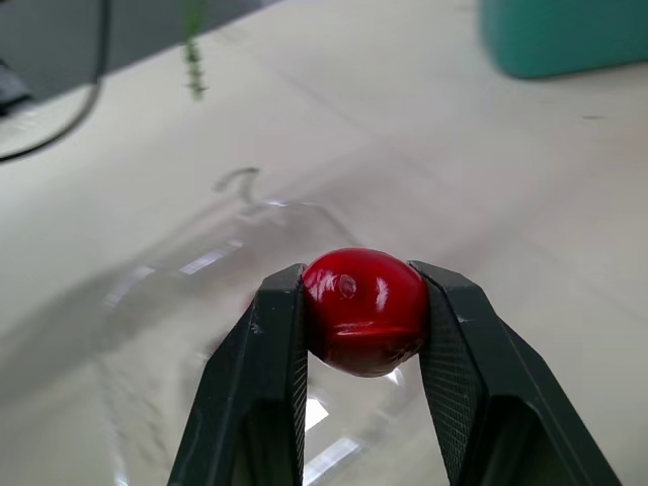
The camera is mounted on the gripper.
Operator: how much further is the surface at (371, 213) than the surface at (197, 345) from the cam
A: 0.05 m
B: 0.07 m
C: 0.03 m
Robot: A
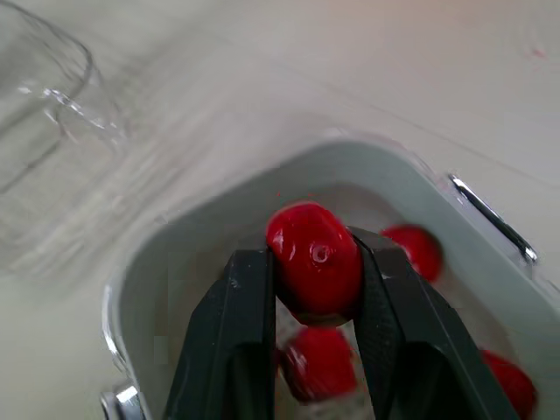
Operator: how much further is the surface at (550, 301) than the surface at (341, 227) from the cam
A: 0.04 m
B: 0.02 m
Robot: A
